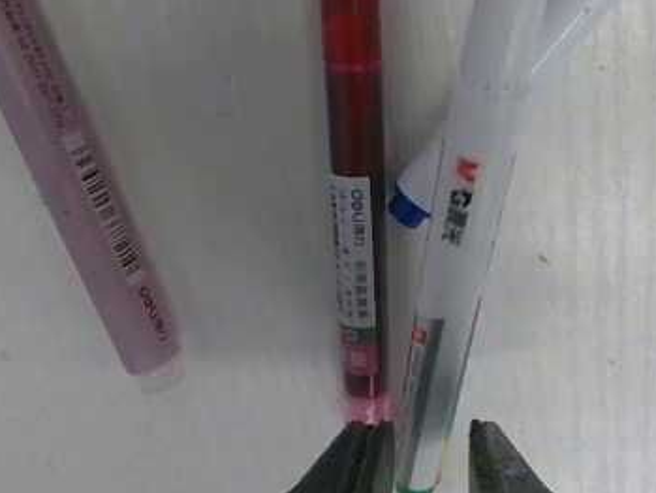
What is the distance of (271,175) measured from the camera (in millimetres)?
154

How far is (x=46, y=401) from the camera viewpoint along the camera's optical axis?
0.180 metres

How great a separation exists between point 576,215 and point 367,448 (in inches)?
2.50

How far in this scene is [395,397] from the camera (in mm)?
167

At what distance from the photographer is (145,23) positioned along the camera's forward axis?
14.6 cm

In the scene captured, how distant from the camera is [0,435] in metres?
0.186

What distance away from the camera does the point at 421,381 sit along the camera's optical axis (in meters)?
0.143

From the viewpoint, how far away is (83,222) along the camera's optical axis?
15.4 centimetres

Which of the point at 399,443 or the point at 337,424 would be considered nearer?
the point at 399,443

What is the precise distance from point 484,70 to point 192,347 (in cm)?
8.3

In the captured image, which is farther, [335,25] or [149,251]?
[149,251]

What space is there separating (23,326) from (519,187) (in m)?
0.103

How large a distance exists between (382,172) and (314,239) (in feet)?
0.068

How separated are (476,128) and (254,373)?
0.238 feet

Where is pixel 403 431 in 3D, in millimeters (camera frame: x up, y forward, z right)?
(-35, 151, 14)

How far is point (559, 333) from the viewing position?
16.0 centimetres

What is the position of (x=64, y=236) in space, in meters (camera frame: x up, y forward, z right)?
(0.001, 0.155, -0.047)

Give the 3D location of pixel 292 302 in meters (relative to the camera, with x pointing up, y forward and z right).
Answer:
(-0.011, 0.164, -0.007)

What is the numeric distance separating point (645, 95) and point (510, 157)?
0.096ft

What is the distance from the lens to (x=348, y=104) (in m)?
0.139
